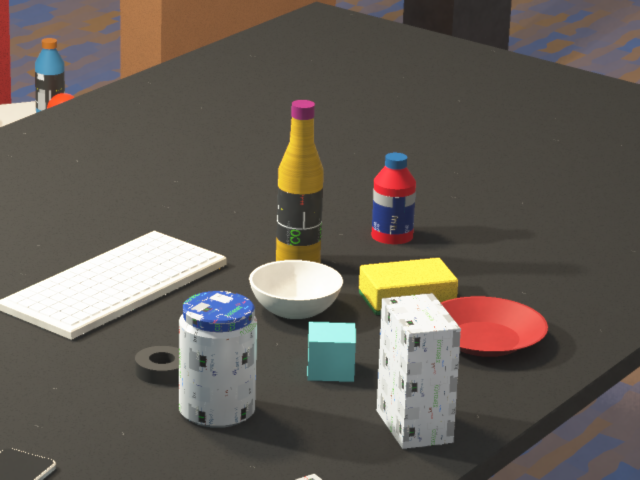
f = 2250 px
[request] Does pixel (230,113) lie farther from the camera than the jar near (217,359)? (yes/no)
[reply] Yes
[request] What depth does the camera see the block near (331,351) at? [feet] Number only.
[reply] 8.9
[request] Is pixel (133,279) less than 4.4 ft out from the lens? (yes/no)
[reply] No
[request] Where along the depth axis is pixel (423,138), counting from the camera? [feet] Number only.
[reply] 11.4
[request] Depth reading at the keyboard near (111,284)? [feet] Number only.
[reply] 9.6
